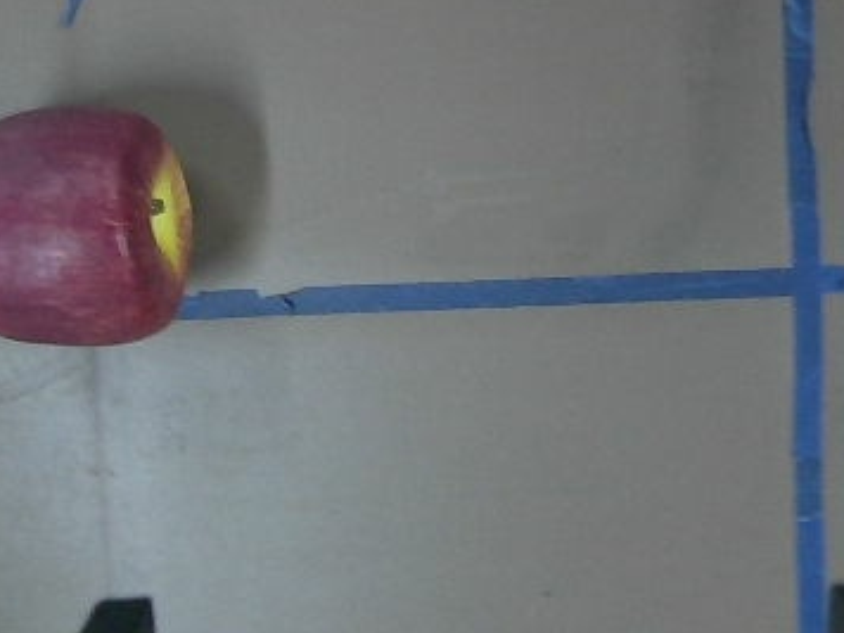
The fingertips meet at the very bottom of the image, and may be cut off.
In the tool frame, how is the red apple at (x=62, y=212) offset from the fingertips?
111 millimeters to the left, then 41 millimeters up, then 164 millimeters forward

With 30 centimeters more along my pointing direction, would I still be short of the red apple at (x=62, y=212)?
no

